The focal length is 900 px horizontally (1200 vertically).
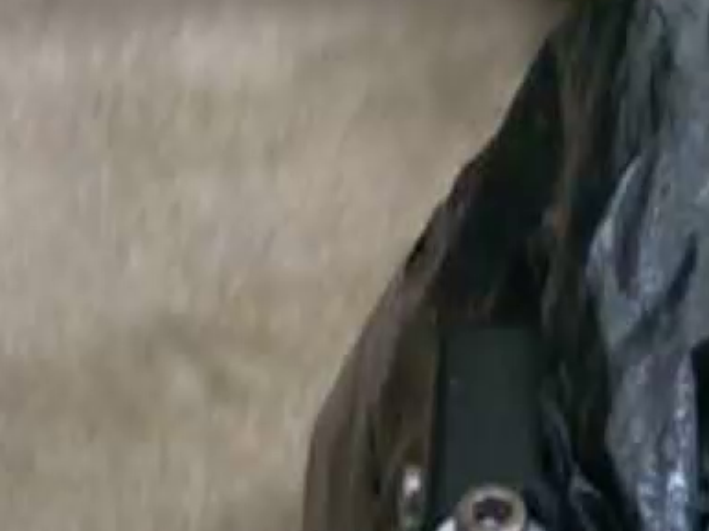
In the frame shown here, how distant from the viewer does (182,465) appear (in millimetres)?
444

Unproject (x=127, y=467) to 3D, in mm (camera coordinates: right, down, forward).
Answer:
(-102, 70, 428)

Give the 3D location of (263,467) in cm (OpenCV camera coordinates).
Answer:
(-4.5, 7.8, 46.8)

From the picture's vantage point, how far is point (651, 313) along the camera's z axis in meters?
0.105

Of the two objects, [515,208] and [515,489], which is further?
[515,208]

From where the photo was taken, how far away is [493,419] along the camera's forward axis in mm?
109

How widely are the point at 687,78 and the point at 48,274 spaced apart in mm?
380

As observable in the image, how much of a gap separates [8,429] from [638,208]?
0.352 meters

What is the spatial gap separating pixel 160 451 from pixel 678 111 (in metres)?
0.362

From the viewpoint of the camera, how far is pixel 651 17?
0.404 ft

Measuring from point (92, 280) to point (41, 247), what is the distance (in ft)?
0.083

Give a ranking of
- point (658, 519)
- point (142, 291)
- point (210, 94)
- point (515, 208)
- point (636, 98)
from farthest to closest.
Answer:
point (210, 94)
point (142, 291)
point (515, 208)
point (636, 98)
point (658, 519)

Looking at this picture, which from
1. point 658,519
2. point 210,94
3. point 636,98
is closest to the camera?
point 658,519

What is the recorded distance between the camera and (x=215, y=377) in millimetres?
474

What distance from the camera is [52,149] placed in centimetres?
47.6

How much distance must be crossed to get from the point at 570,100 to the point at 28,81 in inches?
15.86

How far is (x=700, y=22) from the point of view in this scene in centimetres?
12.1

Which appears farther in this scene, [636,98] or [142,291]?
[142,291]

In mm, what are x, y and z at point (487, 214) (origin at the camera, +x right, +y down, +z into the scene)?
(22, -6, 148)

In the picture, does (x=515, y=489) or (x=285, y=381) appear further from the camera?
(x=285, y=381)

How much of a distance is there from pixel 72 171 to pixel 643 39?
0.399 metres

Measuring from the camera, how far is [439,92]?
0.690m

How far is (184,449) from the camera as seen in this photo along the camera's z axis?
44.7cm
